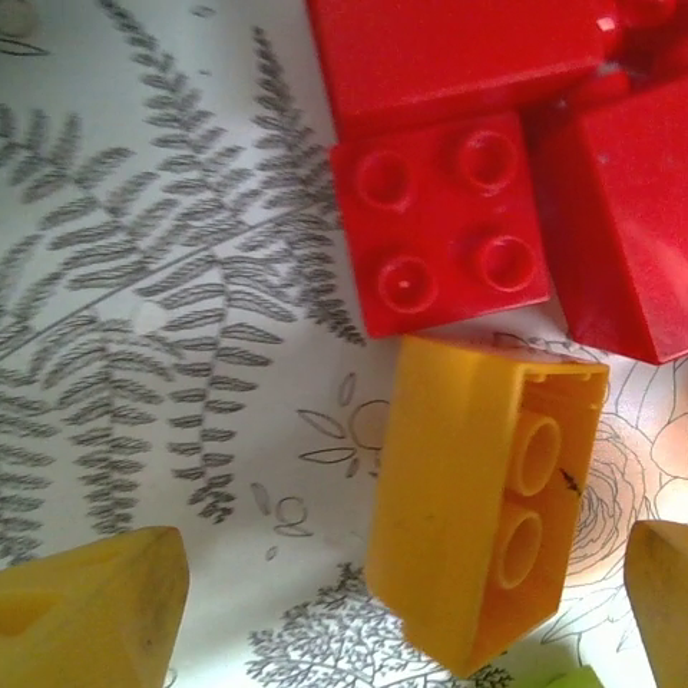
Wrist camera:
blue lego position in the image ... No blue lego in this image
